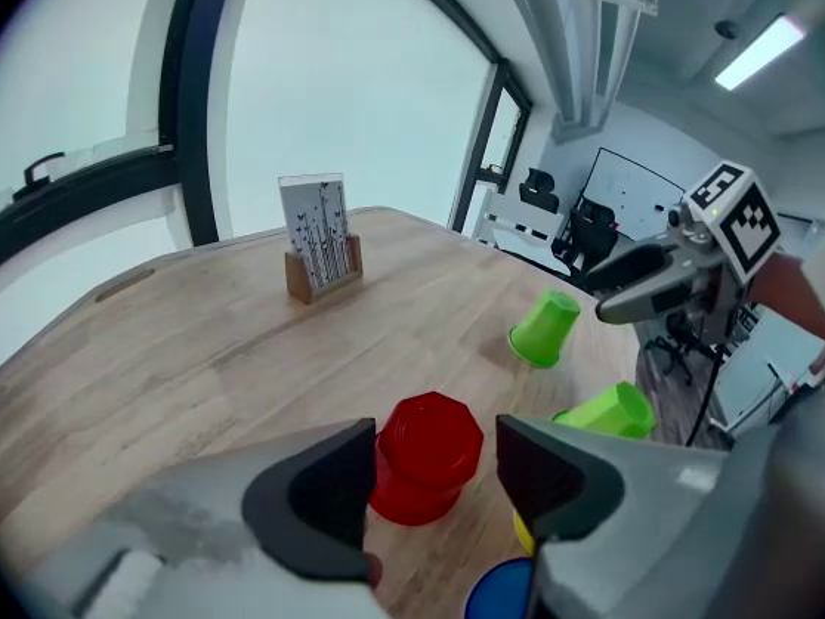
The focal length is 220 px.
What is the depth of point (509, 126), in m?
1.733
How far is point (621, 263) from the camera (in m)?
0.205
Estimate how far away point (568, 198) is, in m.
2.646
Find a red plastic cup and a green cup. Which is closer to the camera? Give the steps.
Red plastic cup: pixel (429, 442), depth ~ 8.4 cm
Green cup: pixel (537, 340), depth ~ 24.2 cm
Depths: 8.4 < 24.2
Closer: red plastic cup
